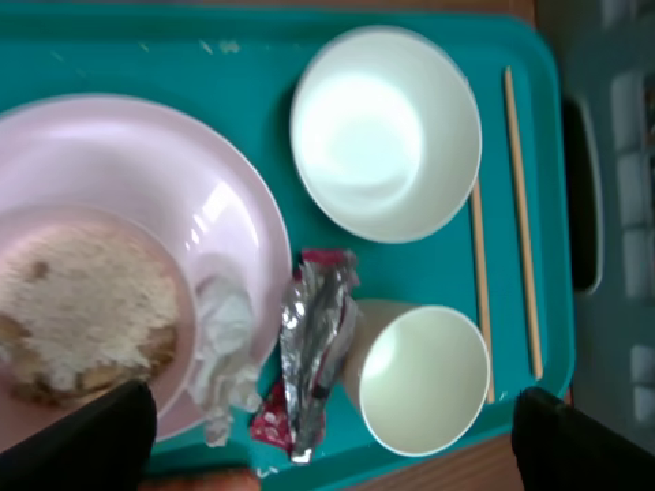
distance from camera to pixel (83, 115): 232 millimeters.
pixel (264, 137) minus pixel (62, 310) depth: 54 millimeters.
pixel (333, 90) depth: 269 millimeters.
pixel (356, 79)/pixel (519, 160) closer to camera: Pixel (356, 79).
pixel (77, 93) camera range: 243 millimeters.
